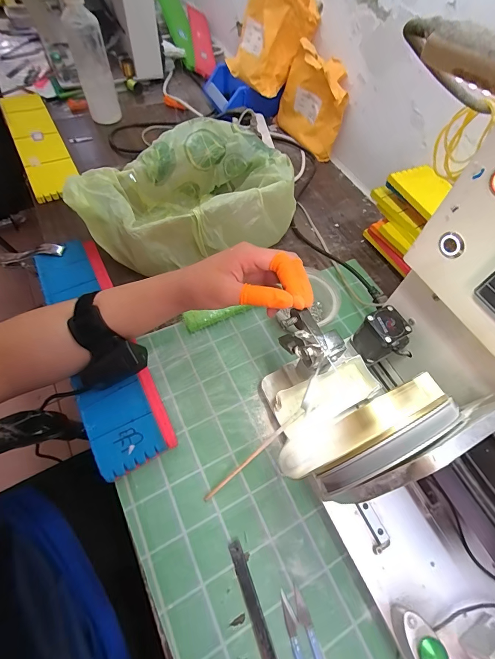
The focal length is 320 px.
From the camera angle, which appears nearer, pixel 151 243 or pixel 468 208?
pixel 468 208

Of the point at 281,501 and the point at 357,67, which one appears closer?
the point at 281,501

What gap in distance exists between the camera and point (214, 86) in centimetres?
79.9

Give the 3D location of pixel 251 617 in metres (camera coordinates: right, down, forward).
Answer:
(0.005, 0.273, 0.323)

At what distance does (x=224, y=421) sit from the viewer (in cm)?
41.1

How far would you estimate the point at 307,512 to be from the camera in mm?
369

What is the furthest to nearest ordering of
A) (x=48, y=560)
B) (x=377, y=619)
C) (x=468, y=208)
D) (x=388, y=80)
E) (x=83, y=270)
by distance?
(x=388, y=80), (x=83, y=270), (x=48, y=560), (x=377, y=619), (x=468, y=208)

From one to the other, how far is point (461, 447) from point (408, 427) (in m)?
0.032

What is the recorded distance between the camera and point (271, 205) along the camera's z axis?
0.487 meters

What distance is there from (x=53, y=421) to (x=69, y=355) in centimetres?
14.6

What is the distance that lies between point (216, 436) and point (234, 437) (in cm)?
2.3

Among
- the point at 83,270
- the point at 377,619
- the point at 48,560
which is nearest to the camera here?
the point at 377,619

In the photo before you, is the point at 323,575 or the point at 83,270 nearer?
the point at 323,575

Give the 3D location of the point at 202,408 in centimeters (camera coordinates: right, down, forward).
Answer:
(-5.7, 9.9, 41.6)

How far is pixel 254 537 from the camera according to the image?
35.6 cm

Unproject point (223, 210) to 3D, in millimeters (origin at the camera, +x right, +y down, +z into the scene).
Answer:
(-35, -177, 465)

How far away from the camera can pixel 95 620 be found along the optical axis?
0.376 meters

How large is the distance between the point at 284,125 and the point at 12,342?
0.742 meters

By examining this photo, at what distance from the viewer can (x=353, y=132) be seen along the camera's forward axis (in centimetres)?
63.6

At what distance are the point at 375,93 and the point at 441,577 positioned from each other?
732 millimetres

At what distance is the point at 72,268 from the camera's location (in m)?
0.486

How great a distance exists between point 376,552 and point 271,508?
11.3 cm

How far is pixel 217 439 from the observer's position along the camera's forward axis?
401 millimetres
